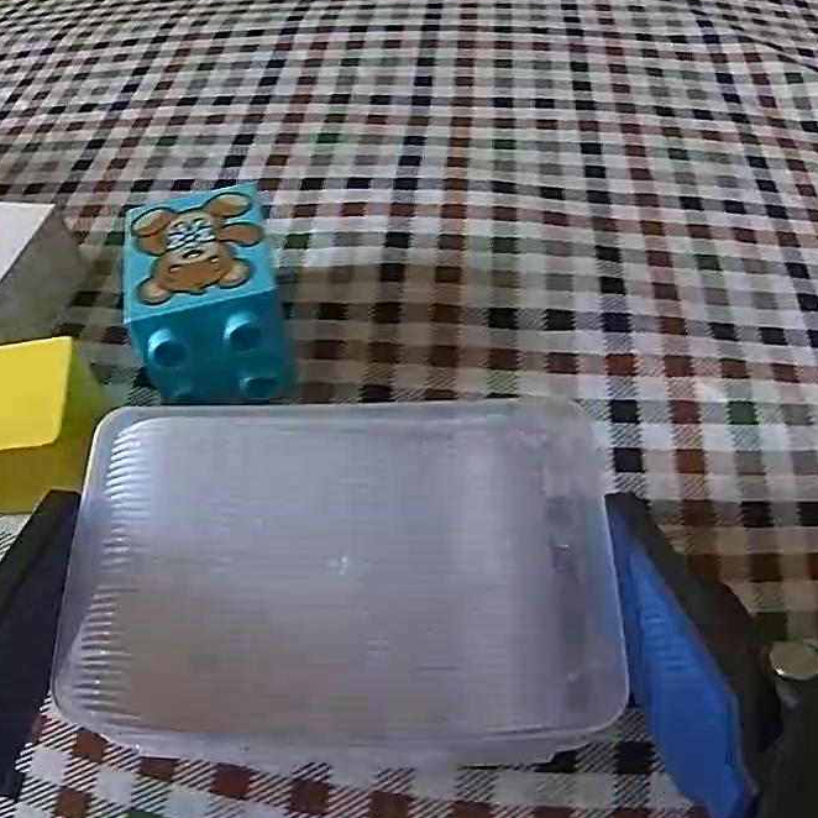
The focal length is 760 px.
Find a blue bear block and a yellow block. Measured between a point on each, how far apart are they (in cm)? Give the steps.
Blue bear block: at (202, 303), depth ≈ 14.9 cm
Yellow block: at (22, 409), depth ≈ 14.3 cm
Difference in the image plane ≈ 4.3 cm
Depth difference = 14.9 - 14.3 = 0.6 cm
Total distance = √(difference in the image plane² + depth difference²) = √(4.3² + 0.6²) = 4.3 cm
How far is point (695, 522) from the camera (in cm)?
13.5
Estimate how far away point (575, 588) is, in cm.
9.7
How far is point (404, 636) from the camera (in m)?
0.094
